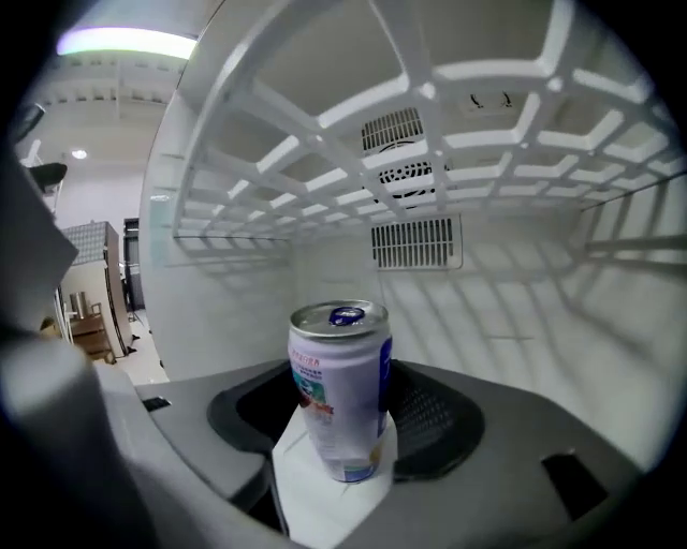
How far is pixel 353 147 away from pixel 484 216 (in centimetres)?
17.7

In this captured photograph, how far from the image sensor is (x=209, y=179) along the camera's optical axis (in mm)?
144

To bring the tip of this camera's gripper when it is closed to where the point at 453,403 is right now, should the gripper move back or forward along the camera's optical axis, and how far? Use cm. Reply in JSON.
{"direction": "back", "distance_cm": 6.1}

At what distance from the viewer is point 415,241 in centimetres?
15.8

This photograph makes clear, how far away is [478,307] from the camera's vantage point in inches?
5.18

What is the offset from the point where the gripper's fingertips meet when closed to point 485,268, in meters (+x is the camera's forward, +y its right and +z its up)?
(0.018, 0.141, 0.060)

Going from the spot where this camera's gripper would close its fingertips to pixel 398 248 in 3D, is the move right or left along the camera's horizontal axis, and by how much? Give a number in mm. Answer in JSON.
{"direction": "right", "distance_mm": 66}

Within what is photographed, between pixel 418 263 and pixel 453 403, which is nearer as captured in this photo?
pixel 453 403

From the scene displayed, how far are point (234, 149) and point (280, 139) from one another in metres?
0.087

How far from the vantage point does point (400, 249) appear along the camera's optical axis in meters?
0.168

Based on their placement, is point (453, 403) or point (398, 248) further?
point (398, 248)

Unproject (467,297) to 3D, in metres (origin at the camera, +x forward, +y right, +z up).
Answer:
(0.137, 0.121, -0.021)

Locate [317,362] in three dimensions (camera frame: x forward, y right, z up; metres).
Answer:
(0.066, -0.012, -0.038)

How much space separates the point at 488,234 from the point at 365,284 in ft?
0.472

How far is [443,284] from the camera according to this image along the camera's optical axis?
0.149 metres

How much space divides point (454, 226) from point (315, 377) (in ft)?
0.549

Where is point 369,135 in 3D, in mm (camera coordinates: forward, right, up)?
(167, 32, 179)

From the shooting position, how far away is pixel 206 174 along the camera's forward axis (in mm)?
139

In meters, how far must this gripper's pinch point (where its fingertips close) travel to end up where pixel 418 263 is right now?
0.120

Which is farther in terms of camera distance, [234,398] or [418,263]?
[418,263]

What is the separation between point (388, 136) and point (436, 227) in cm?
12.7

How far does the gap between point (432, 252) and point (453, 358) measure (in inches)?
4.70

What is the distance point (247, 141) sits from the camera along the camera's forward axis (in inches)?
6.67

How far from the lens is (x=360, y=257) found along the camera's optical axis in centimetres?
19.9

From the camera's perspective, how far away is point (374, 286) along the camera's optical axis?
19.3cm
